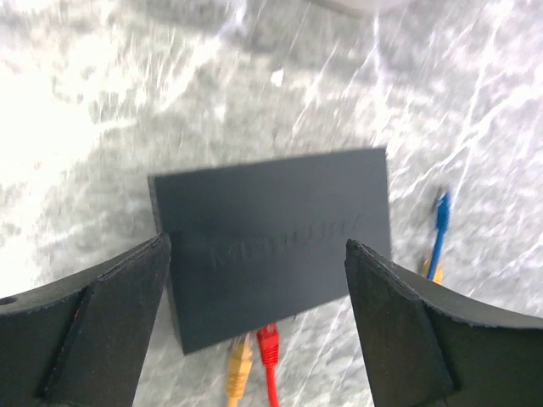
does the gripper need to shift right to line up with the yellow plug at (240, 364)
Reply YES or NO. NO
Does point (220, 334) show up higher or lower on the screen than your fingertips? lower
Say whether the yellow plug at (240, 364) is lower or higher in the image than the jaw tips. lower
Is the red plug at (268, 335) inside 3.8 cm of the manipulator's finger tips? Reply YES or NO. NO
